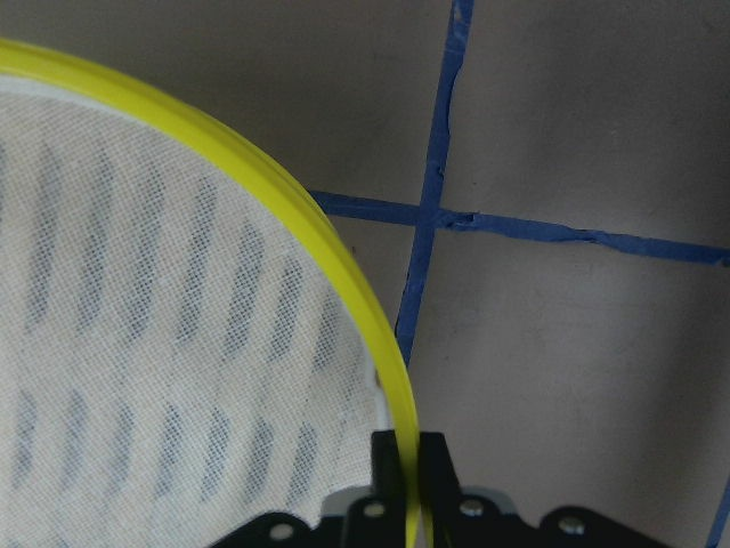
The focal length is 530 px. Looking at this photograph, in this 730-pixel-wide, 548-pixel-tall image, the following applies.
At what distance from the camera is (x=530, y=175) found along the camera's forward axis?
262 mm

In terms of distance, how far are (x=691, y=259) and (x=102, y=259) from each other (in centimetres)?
29.1

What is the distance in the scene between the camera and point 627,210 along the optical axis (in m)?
0.277

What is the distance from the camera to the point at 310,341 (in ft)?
0.519

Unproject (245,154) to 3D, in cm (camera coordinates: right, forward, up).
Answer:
(-2.7, 11.9, 2.7)

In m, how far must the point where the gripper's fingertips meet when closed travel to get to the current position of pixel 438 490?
0.037

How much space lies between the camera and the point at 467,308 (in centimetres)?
27.3

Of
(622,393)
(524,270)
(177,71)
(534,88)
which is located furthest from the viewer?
(622,393)

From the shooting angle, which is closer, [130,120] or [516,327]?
[130,120]

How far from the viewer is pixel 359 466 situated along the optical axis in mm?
168

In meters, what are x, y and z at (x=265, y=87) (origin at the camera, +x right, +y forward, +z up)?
(-0.044, 0.230, 0.081)

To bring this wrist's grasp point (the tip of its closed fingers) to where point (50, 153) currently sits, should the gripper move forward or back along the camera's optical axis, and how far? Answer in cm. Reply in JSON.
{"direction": "back", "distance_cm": 2.2}

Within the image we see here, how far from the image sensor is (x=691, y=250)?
0.952ft

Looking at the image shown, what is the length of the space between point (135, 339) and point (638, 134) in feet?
0.822

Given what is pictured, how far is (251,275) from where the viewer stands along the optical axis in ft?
0.504

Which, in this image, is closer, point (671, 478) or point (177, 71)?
point (177, 71)

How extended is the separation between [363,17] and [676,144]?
0.568 feet

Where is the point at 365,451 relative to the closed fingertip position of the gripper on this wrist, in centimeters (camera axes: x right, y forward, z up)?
(-1.2, 0.6, 0.2)

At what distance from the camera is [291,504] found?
6.85 inches

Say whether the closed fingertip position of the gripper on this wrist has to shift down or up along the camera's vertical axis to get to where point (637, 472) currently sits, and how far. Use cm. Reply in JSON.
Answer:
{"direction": "down", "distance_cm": 6.2}

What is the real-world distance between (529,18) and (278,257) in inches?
6.99

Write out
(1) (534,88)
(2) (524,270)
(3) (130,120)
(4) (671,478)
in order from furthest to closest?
(4) (671,478), (2) (524,270), (1) (534,88), (3) (130,120)

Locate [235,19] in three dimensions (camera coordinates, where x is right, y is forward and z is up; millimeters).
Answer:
(-55, 222, 106)

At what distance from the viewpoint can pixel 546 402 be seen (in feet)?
0.968

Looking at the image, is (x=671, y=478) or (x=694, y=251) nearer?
(x=694, y=251)

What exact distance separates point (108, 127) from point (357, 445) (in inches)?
4.53

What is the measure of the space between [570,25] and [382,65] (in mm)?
93
